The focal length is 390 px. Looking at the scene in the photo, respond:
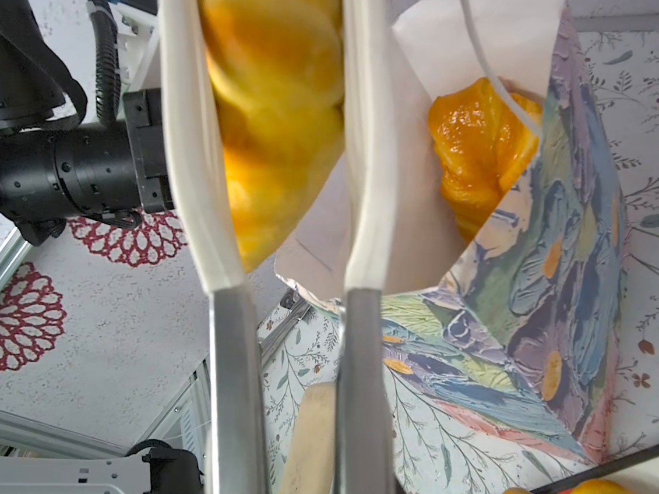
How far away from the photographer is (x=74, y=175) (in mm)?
235

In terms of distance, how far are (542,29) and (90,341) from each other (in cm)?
72.0

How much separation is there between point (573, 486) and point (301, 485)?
251mm

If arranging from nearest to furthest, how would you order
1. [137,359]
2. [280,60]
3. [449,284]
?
[280,60]
[449,284]
[137,359]

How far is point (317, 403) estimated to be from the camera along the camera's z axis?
1.495ft

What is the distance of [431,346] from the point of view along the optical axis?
0.219 metres

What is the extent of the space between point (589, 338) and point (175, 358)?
0.674 m

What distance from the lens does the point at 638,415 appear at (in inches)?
12.16

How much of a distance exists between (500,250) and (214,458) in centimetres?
13.4

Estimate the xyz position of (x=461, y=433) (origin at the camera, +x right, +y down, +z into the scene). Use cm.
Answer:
(12.7, 17.1, 38.2)

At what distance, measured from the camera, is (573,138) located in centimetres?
19.9

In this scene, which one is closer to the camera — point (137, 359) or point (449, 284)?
point (449, 284)

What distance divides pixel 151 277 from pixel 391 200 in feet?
2.145

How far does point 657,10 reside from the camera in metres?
0.512

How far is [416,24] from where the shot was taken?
0.979 feet

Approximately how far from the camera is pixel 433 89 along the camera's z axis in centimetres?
33.3

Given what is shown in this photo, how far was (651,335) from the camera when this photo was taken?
33.1 cm

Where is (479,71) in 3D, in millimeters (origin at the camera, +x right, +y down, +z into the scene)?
(117, -128, 321)

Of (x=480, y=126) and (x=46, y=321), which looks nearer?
(x=480, y=126)

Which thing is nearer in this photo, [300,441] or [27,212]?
[27,212]

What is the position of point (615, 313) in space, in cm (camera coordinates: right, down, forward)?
(21.9, 4.9, 31.3)

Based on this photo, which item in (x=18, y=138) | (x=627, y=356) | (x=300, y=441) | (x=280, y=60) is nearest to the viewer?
(x=280, y=60)

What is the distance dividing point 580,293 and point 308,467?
0.319m
